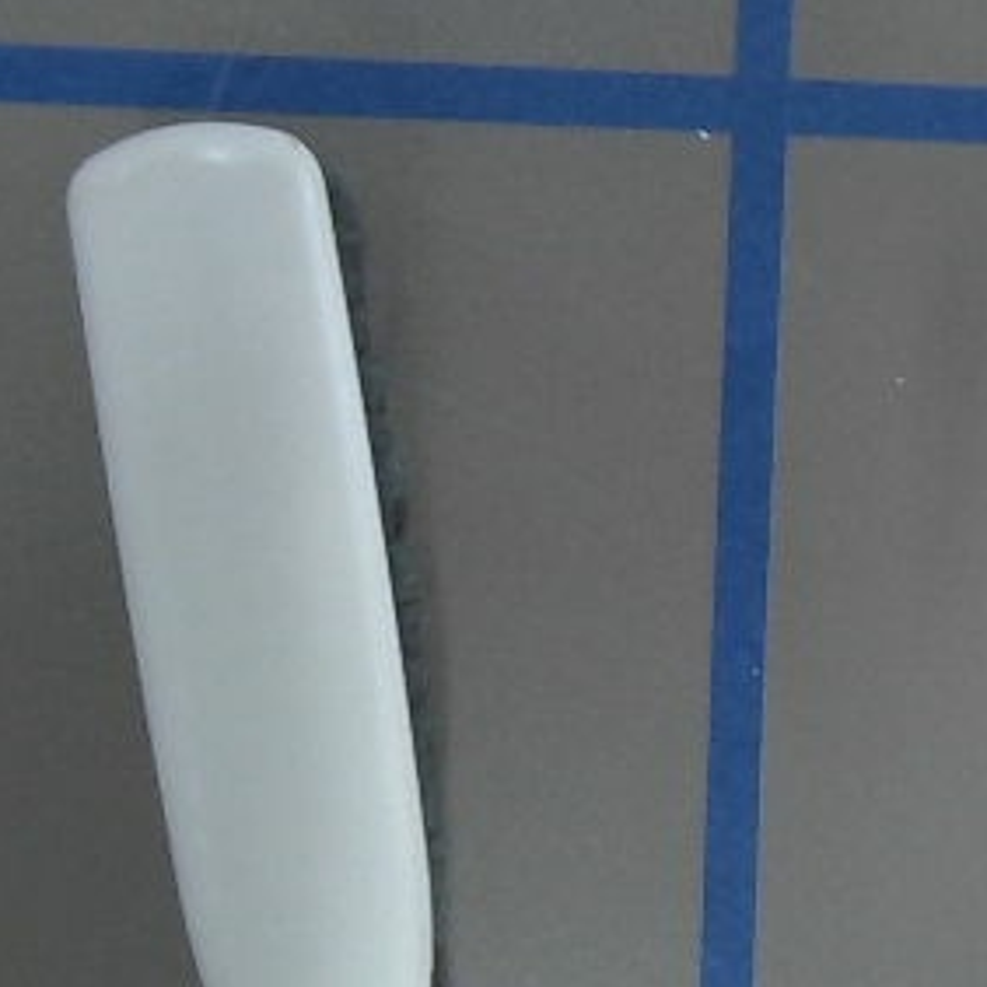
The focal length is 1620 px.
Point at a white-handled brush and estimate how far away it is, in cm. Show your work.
Pixel: (271, 677)
Opposite edges: (161, 806), (413, 766)
Span in the image = √((413 - 161)² + (806 - 766)²) = 255 px
Physical span ≈ 4.3 cm
Distance from the camera = focal length × physical span / span in the image = 1620 × 4.3 / 255 = 27.3 cm
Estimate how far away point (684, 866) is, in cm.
30.6
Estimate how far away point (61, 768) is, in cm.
29.8
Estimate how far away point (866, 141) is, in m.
0.30
